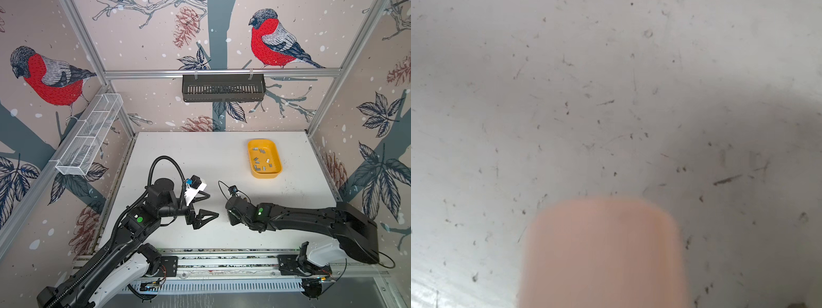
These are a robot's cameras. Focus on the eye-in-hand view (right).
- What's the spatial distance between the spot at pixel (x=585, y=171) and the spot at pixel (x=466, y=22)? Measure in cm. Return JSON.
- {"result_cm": 8.5}
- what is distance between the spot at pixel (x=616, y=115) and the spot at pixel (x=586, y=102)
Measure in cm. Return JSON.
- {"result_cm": 1.4}
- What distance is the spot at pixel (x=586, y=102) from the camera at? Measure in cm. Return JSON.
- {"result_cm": 15.3}
